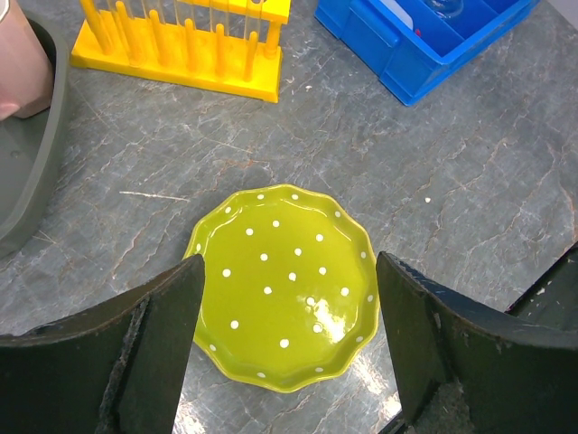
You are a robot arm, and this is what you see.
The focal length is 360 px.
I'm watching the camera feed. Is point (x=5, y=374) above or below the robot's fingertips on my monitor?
below
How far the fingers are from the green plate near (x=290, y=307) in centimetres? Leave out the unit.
20.3
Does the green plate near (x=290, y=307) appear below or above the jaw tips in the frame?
below
